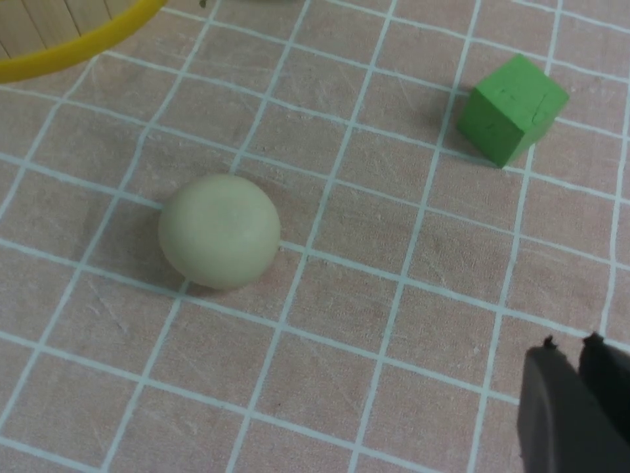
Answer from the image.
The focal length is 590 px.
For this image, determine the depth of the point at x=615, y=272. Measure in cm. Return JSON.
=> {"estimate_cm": 29.3}
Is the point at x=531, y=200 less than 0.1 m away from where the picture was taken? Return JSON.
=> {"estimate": false}
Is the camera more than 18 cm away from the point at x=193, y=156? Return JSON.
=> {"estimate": true}
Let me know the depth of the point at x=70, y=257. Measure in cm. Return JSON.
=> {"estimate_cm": 28.8}
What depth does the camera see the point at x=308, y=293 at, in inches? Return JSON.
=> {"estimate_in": 11.2}
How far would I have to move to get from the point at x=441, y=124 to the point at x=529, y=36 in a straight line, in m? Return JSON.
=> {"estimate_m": 0.088}
